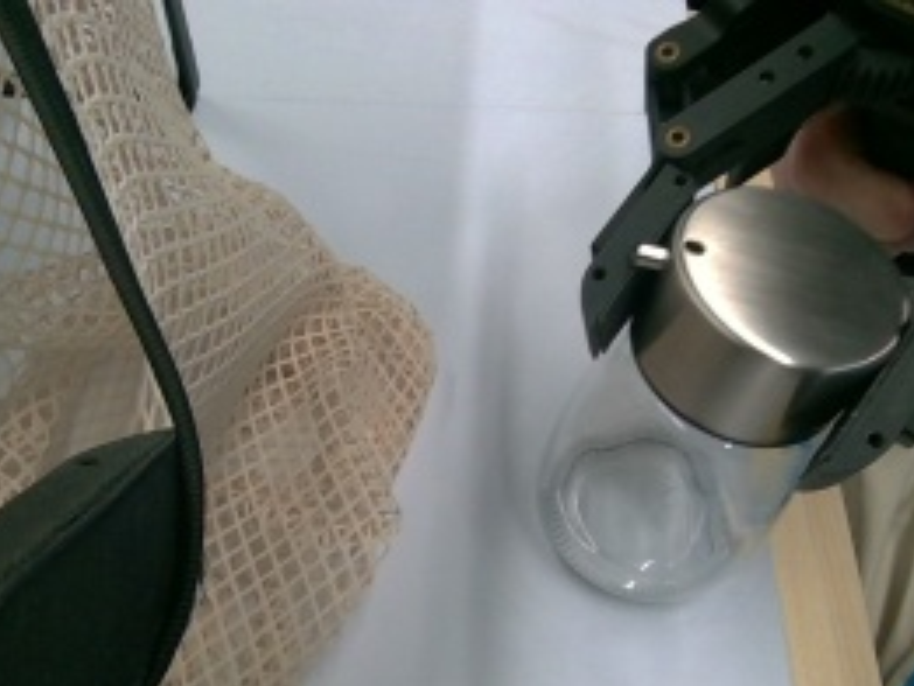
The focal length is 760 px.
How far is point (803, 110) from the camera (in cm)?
17.1
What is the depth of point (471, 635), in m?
0.222
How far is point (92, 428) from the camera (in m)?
0.229
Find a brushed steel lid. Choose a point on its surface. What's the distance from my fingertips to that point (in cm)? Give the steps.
Where the fingertips would meet: at (565, 470), depth ≈ 11.4 cm
Brushed steel lid: at (772, 316), depth ≈ 14.3 cm
Ahead = object depth - fingertip depth = 14.3 - 11.4 = 2.9 cm
Right of the fingertips ≈ 4.2 cm
Down from the fingertips ≈ -2.7 cm
Distance = √(ahead² + right² + down²) = √(2.9² + 4.2² + (-2.7)²) = 5.8 cm
